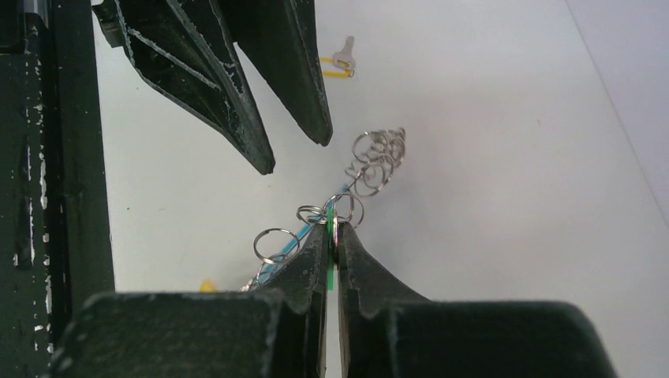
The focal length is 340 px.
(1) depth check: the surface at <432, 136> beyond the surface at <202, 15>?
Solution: Yes.
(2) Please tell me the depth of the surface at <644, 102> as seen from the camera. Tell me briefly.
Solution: 49.9 cm, roughly.
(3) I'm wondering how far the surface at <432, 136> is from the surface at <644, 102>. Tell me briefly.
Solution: Somewhere around 35.8 cm.
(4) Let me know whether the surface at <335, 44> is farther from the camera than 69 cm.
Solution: No.
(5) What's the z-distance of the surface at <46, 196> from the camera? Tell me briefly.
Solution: Around 27.0 cm.
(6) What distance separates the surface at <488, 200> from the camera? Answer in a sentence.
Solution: It's roughly 40.7 cm from the lens.
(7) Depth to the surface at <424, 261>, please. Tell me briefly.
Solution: About 35.8 cm.
